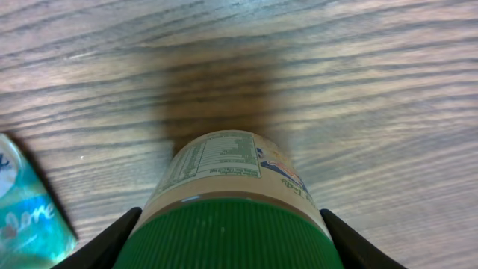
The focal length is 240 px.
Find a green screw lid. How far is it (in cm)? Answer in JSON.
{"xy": [228, 232], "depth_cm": 5.8}
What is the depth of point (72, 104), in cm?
11.6
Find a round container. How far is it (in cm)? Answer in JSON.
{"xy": [231, 217], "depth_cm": 6.2}
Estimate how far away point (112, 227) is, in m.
0.075
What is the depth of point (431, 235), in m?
0.155
